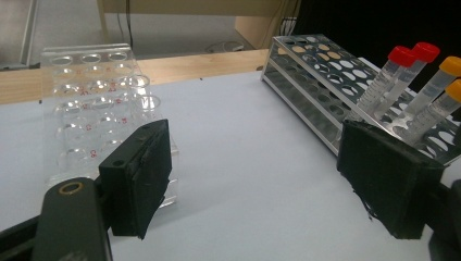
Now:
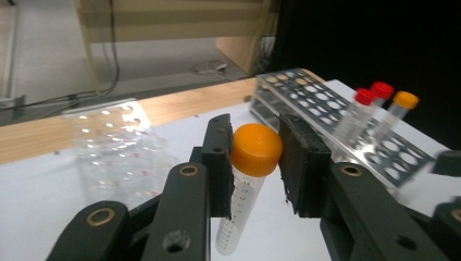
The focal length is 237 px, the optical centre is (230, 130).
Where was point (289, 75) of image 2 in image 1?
[311, 40]
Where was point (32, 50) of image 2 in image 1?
[49, 19]
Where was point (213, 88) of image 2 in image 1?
[224, 55]
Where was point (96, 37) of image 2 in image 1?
[111, 7]
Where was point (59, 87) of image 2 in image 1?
hidden
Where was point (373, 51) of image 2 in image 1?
[404, 36]
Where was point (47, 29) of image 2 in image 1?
[65, 0]
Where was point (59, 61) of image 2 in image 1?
[75, 32]
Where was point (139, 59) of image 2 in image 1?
[155, 35]
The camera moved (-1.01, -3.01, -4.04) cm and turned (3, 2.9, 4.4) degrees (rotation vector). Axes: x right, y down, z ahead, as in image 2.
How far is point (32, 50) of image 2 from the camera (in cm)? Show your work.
Match in image 1: (49, 19)
Lens distortion: small
Without the rotation = (49, 19) rotated by (-3, -2.9, -4.4) degrees = (26, 44)
Shift in x = 26 - 32 = -6 px, too small to triangulate
Depth ≈ 176.8 cm
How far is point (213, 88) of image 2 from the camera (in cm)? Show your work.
Match in image 1: (224, 55)
Lens distortion: small
Without the rotation = (224, 55) rotated by (-3, -2.9, -4.4) degrees = (207, 69)
Shift in y = 69 - 88 = -19 px
Pixels from centre = 69 - 130 = -61 px
Depth = (focal length × move down - pixels from centre × move ahead) / shift = (237 × (-3.01) - (-61) × (-4.04)) / (-19) = (-713.37 - 246.44) / (-19) = -959.81 / (-19) = 50.5 cm
